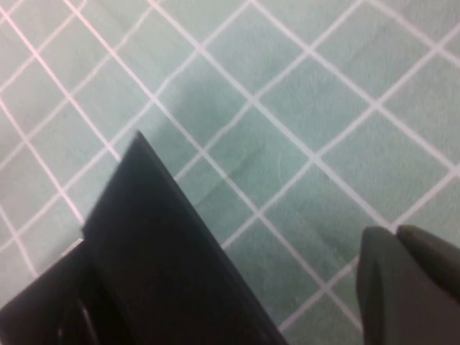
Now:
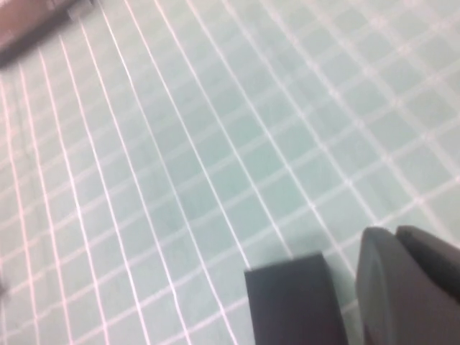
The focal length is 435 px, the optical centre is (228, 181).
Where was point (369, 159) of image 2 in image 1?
[183, 51]
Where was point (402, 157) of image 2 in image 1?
[227, 37]
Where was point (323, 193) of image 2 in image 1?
[132, 120]
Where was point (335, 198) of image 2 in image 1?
[149, 123]
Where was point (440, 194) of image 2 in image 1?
[285, 78]
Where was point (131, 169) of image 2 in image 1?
out of view
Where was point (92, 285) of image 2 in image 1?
out of view
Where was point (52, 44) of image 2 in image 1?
out of view
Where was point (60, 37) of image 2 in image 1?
out of view
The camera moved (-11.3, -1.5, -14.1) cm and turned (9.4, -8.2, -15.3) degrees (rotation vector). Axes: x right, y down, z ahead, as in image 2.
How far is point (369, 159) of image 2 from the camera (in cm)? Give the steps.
Match in image 1: (183, 51)
Lens distortion: small
Without the rotation = (183, 51) rotated by (-9.4, 8.2, 15.3) degrees = (271, 126)
Shift in x = 271 - 369 = -98 px
Pixels from centre = 271 - 228 = 43 px
Depth = (focal length * move right - pixels from centre * move ahead) / shift = (435 * (-11.3) - 43 * (-14.1)) / (-98) = (-4915.5 - (-606.3)) / (-98) = -4309.2 / (-98) = 44.0 cm
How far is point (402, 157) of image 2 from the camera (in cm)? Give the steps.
Match in image 1: (227, 37)
Lens distortion: small
Without the rotation = (227, 37) rotated by (-9.4, 8.2, 15.3) degrees = (316, 123)
Shift in x = 316 - 402 = -86 px
Pixels from centre = 316 - 228 = 88 px
Depth = (focal length * move right - pixels from centre * move ahead) / shift = (435 * (-11.3) - 88 * (-14.1)) / (-86) = (-4915.5 - (-1240.8)) / (-86) = -3674.7 / (-86) = 42.7 cm
